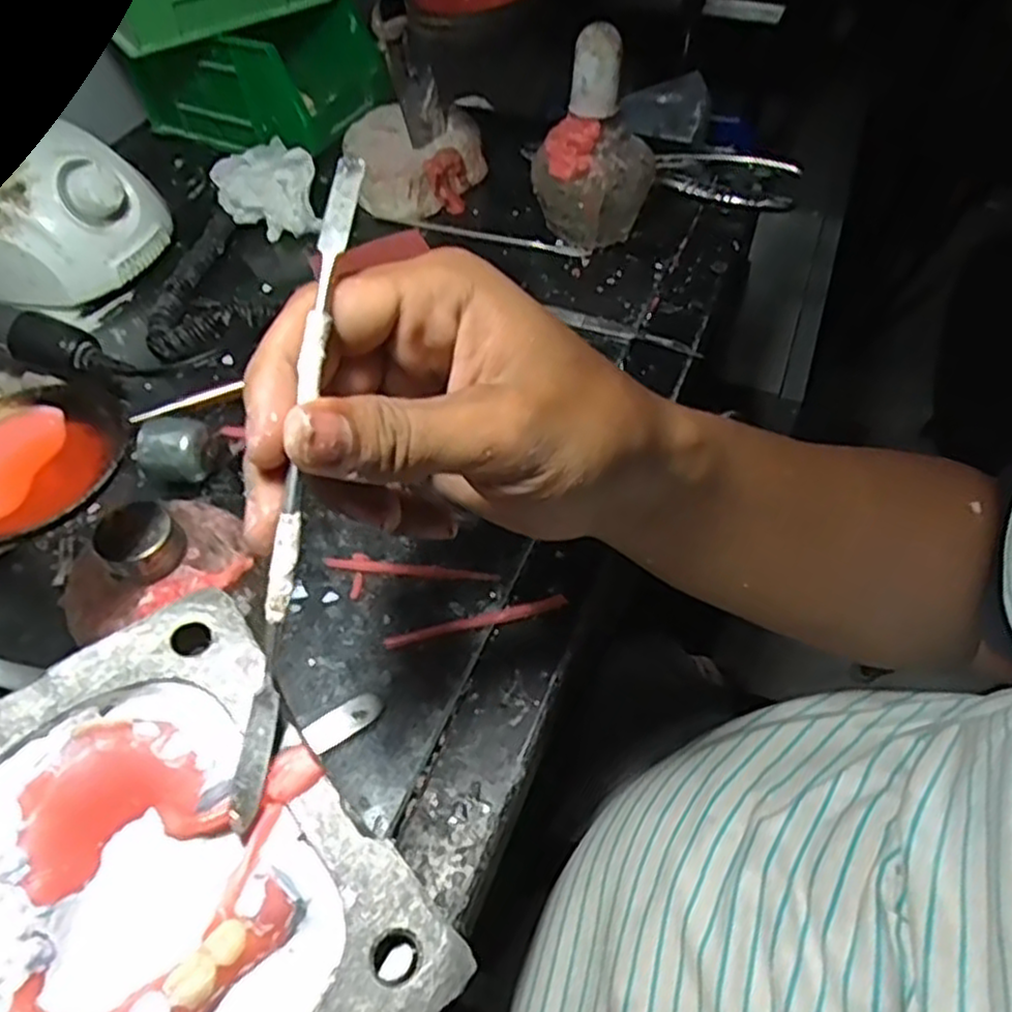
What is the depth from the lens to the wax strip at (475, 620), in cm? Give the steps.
Edge pixels: (383, 646), (567, 600)
True size across the line of sight: about 8.1 cm
Size in pixels = sqrt((567 - 383)^2 + (646 - 600)^2) = 190 px
Focal length: about 770 px
Depth = focal length * true size / size in pixels = 770 * 8.1 / 190 = 32.8 cm
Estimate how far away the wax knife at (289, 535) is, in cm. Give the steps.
Edge pixels: (349, 159), (242, 834)
True size across the line of sight: about 18.4 cm
Size in pixels = sqrt((349 - 242)^2 + (834 - 159)^2) = 683 px
Depth = focal length * true size / size in pixels = 770 * 18.4 / 683 = 20.7 cm
